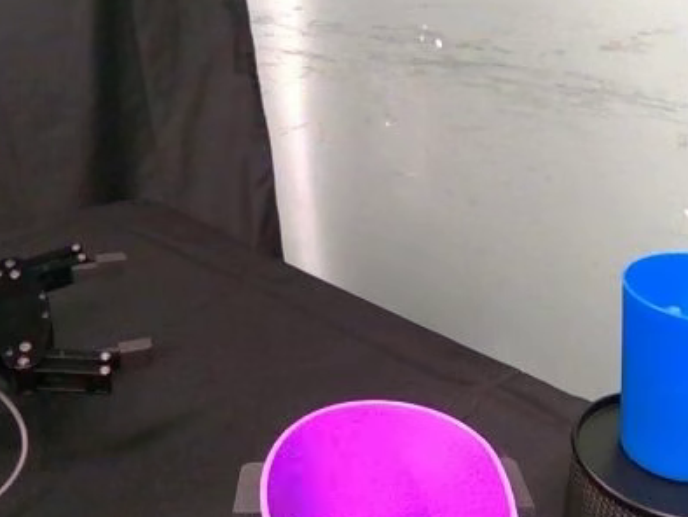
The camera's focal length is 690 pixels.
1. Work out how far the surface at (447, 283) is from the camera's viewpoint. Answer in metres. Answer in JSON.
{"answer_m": 0.967}
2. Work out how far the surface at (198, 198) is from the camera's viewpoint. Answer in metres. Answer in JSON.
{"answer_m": 1.000}
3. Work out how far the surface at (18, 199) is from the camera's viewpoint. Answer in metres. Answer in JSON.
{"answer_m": 0.834}
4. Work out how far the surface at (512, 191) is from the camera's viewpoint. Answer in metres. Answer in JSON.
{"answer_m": 0.836}
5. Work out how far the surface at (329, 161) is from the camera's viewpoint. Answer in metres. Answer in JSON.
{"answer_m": 1.056}
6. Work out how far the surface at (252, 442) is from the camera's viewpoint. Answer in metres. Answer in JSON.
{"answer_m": 0.461}
